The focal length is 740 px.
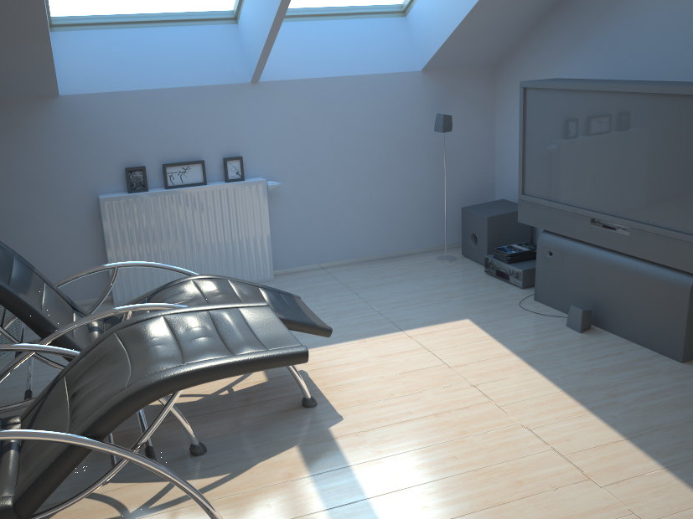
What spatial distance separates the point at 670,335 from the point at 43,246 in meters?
4.09

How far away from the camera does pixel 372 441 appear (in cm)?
338

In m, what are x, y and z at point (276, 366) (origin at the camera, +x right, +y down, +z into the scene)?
(-0.25, 0.38, 2.62)

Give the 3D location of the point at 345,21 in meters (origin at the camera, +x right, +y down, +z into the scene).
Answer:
(-0.01, -1.87, 5.83)

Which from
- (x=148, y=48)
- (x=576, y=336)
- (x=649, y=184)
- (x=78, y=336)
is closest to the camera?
(x=78, y=336)

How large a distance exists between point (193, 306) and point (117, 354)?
1.28ft

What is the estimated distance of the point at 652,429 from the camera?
11.0ft

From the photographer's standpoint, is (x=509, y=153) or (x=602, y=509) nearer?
(x=602, y=509)

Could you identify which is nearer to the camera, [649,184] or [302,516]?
[302,516]

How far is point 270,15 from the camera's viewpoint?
470 cm

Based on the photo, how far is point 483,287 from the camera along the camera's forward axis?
5.36 m

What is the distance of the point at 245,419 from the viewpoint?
363cm

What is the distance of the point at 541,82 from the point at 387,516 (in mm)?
2999

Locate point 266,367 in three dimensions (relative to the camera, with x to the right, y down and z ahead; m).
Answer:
(-0.28, 0.38, 2.60)

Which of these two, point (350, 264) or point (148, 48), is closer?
point (148, 48)

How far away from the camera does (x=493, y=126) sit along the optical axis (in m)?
6.25

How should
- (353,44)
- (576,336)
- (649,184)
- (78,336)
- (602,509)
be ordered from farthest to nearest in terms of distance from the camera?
(353,44) > (576,336) > (649,184) > (78,336) > (602,509)

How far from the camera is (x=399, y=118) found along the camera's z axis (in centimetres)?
593

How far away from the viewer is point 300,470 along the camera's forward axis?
3174 mm

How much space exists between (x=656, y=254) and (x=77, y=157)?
12.4 feet

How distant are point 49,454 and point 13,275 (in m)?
1.36

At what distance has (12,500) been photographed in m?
2.42

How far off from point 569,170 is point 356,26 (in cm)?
220
